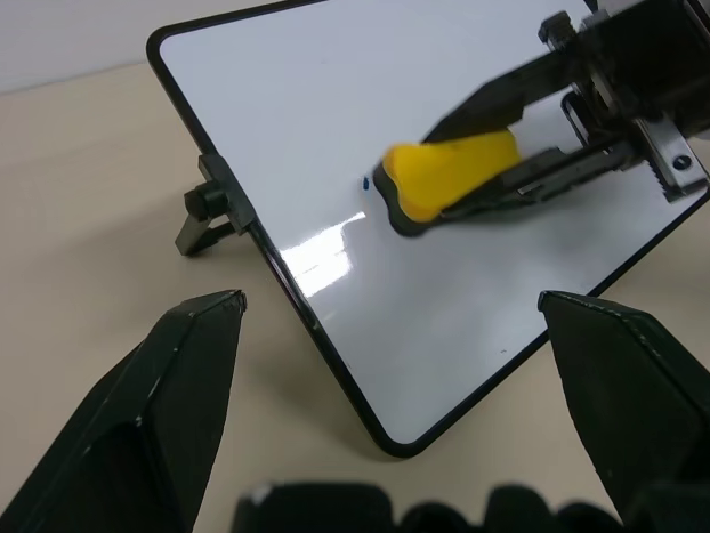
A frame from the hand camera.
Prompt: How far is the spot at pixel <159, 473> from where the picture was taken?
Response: around 2.5 inches

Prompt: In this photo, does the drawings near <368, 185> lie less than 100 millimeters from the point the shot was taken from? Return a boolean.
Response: false

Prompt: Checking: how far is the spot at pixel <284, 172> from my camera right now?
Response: around 7.4 inches

